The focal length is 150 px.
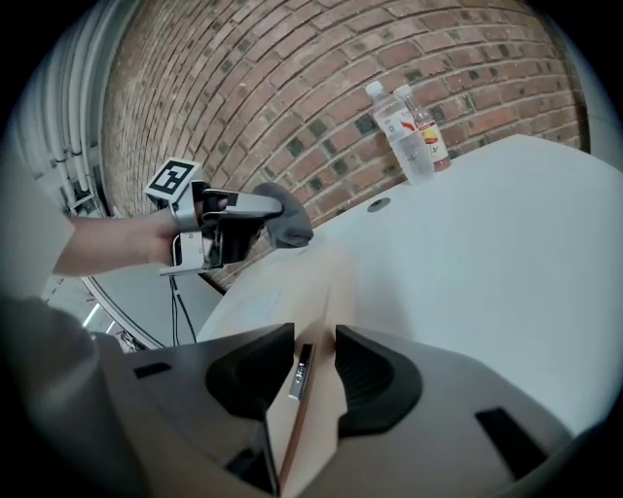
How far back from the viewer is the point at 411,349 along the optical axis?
0.200 ft

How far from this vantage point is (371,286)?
17.9cm

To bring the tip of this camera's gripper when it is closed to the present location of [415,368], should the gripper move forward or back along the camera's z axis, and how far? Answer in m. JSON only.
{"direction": "back", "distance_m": 0.061}

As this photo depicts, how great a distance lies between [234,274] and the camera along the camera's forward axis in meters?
0.84

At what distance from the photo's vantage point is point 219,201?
0.17m

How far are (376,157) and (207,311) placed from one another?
1.17m

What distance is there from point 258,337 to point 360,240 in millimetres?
235

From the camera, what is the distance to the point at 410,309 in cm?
12.5

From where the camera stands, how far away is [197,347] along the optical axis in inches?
2.15

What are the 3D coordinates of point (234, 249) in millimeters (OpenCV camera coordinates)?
(-125, -5, 212)

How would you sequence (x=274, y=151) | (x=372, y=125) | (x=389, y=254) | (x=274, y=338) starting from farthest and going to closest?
(x=274, y=151), (x=372, y=125), (x=389, y=254), (x=274, y=338)

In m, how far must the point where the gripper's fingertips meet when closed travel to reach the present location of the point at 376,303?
0.09

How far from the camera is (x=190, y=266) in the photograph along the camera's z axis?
0.14 meters

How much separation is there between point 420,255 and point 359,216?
0.20 meters

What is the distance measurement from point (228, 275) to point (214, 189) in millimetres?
864

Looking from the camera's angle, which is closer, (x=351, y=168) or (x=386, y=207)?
(x=386, y=207)

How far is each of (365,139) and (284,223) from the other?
12.23 inches

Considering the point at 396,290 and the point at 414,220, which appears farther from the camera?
the point at 414,220

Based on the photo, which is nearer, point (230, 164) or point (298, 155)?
point (298, 155)

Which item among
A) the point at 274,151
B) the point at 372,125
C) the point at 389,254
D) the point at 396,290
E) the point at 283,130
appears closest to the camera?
the point at 396,290

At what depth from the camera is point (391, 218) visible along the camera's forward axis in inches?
9.91

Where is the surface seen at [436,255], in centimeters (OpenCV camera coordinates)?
(14.4, 0.3, 14.3)

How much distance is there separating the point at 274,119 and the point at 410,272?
0.47 meters

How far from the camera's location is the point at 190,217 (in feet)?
0.46

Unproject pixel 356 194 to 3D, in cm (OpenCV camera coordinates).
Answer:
(12.3, -16.9, 39.7)

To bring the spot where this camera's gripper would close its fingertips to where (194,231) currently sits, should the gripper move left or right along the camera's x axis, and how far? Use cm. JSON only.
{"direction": "left", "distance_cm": 14.1}

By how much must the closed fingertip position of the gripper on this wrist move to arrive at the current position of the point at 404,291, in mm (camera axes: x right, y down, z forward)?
(106, -11, 37)
